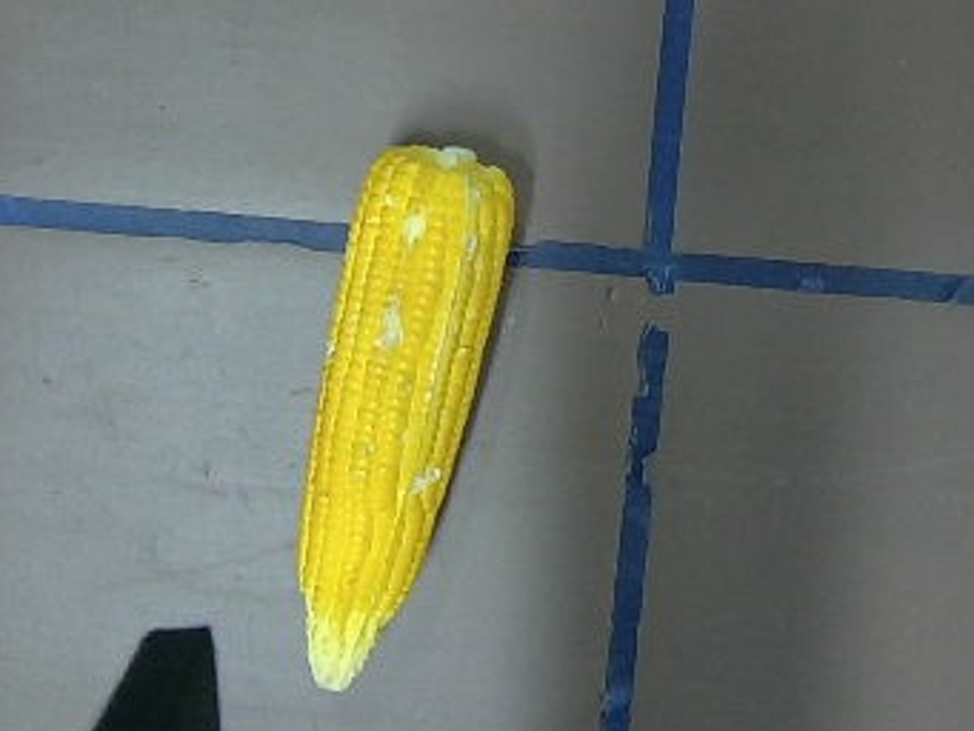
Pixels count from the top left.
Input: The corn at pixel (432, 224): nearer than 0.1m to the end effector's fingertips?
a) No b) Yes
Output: a
